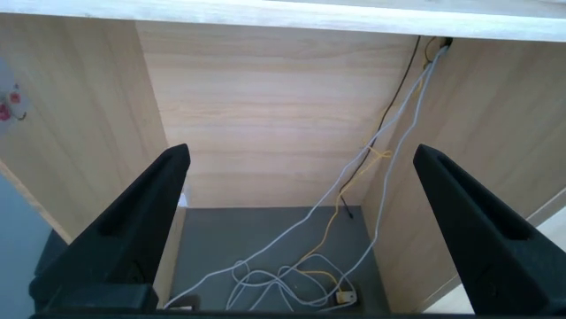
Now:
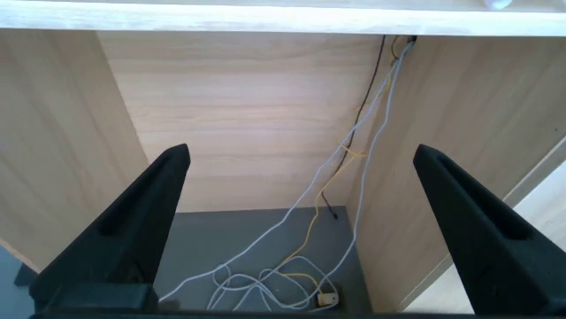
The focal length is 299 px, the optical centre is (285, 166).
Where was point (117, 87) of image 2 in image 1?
[150, 81]
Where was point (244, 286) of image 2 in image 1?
[263, 282]
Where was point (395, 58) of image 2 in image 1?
[428, 61]
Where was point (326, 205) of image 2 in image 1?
[344, 204]
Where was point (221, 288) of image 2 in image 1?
[241, 284]
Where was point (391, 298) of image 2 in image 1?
[412, 298]
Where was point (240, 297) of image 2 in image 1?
[260, 292]
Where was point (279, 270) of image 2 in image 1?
[297, 268]
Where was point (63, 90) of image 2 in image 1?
[109, 84]
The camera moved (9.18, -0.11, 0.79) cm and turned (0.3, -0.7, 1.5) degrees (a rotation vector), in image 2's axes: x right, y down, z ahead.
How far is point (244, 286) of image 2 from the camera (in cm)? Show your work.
In image 1: (263, 282)
Lens distortion: small
Corrected for the turn = (263, 282) rotated by (-0.3, 0.7, -1.5) degrees = (270, 284)
Disparity in x = 270 − 244 = 26 px
Pixels from centre = 270 − 285 = -15 px
Depth = (focal length × move right − pixels from centre × move ahead) / disparity = (299 × 9.18 − (-15) × 0.79) / 26 = (2744.82 − (-11.85)) / 26 = 2756.67 / 26 = 106.0 cm
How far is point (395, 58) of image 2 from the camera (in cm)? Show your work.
In image 1: (428, 61)
Lens distortion: small
Corrected for the turn = (428, 61) rotated by (-0.3, 0.7, -1.5) degrees = (429, 58)
Disparity in x = 429 − 395 = 34 px
Pixels from centre = 429 − 285 = 144 px
Depth = (focal length × move right − pixels from centre × move ahead) / disparity = (299 × 9.18 − 144 × 0.79) / 34 = (2744.82 − 113.76) / 34 = 2631.06 / 34 = 77.4 cm
